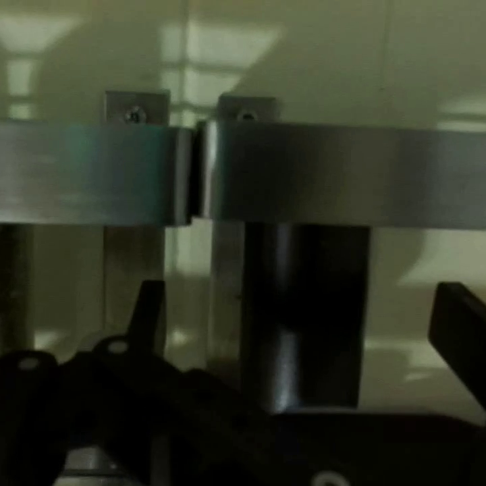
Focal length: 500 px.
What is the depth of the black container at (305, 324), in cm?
15.6
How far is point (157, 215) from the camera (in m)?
0.125
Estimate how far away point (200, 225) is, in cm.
21.2
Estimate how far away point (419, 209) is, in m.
0.129
